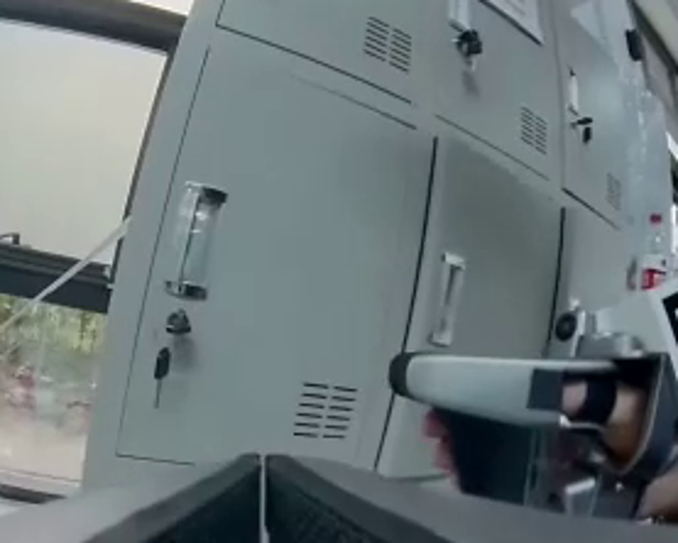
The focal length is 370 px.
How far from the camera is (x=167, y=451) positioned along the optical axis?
0.994 feet

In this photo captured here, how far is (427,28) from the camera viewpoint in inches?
18.31

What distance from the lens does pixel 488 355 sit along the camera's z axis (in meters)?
0.49

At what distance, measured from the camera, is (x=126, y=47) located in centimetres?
95.1

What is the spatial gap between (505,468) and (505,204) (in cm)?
39.6

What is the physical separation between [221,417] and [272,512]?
0.26 metres

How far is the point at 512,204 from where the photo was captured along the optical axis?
1.715 feet

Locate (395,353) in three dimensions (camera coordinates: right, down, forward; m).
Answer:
(0.066, 0.093, 0.423)

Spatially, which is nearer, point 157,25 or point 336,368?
point 336,368

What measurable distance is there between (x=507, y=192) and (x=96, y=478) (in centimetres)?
60.9

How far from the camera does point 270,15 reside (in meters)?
0.36

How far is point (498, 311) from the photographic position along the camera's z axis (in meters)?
0.50

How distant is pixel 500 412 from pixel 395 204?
11.54 inches

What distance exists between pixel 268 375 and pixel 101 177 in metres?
0.96

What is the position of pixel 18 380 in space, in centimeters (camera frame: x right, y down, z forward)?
(-97.6, 35.0, 85.0)

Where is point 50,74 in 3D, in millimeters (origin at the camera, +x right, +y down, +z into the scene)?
(-880, -641, 854)

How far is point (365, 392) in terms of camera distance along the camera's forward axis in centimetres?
40.5

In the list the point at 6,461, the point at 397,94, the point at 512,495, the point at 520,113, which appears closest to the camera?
the point at 512,495

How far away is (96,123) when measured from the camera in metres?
0.93

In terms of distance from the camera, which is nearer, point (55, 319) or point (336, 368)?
point (336, 368)

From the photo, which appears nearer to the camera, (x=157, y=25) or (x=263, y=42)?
(x=263, y=42)

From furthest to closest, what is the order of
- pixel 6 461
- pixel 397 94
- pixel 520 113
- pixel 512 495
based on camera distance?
pixel 6 461 > pixel 520 113 > pixel 397 94 > pixel 512 495

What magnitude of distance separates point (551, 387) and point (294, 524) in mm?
139
